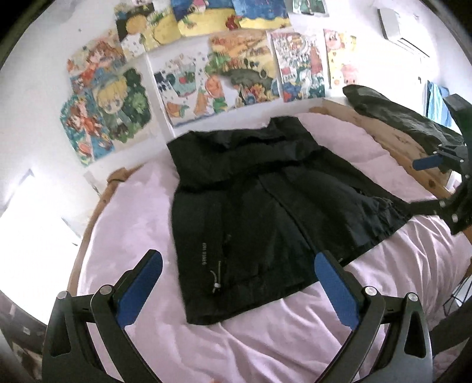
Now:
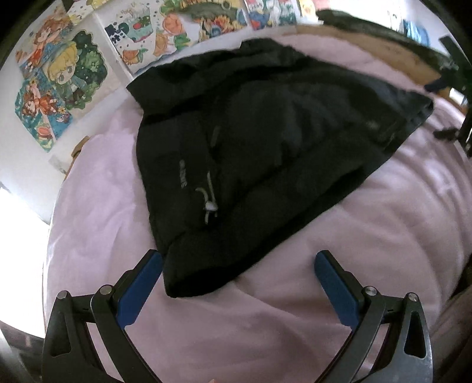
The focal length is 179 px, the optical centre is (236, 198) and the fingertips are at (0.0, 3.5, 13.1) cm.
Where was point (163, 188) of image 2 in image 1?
[190, 260]
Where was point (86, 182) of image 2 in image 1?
[131, 232]
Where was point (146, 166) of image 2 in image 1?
[178, 236]
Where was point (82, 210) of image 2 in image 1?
[126, 253]
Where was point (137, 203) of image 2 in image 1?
[170, 261]
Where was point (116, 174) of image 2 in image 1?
[154, 231]
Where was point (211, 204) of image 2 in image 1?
[217, 284]
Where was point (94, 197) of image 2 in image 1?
[137, 246]
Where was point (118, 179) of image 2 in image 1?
[156, 236]
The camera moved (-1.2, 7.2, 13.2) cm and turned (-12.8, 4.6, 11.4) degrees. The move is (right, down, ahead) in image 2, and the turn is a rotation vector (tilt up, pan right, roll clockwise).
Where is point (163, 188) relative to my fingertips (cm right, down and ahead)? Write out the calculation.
In image 1: (190, 260)
Lens distortion: too large to triangulate
Estimated depth ≈ 19.0 cm
Right of the camera ≈ -8.2 cm
Down from the camera ≈ -1.1 cm
From the fingertips = (right, down, depth) - fingertips = (-8.2, -1.1, 19.0) - (0.0, 3.5, 13.1) = (-8.2, -4.6, 5.9) cm
Would closing now pinch that exact spot? no
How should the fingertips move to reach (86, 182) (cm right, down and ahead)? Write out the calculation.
In image 1: (131, 232)
Lens distortion: too large to triangulate
Estimated depth ≈ 21.2 cm
Right of the camera ≈ -23.9 cm
Down from the camera ≈ -2.6 cm
From the fingertips = (right, down, depth) - fingertips = (-23.9, -2.6, 21.2) - (0.0, 3.5, 13.1) = (-23.9, -6.1, 8.1) cm
Would closing now pinch that exact spot? no
